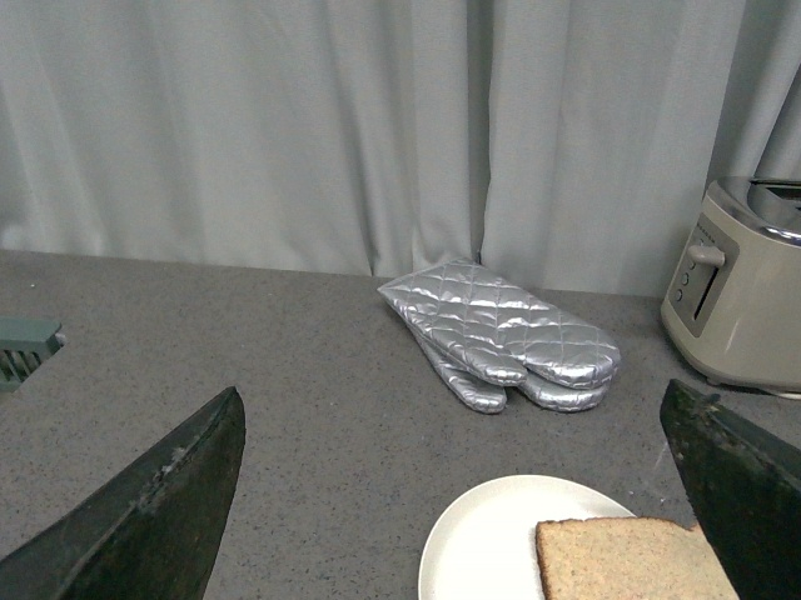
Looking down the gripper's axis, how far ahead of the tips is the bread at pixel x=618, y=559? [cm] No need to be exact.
14 cm.
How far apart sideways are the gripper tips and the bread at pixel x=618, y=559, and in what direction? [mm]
145 mm to the right.
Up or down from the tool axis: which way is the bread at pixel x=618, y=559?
Down.
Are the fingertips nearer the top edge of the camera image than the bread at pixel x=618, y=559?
Yes.
